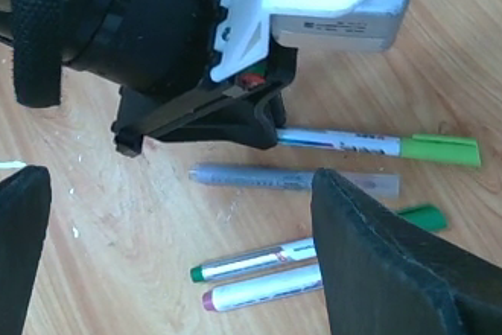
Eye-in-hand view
### State the distance between the gripper fingertips and the green cap near (440,148). (Unit: cm)
21.1 centimetres.

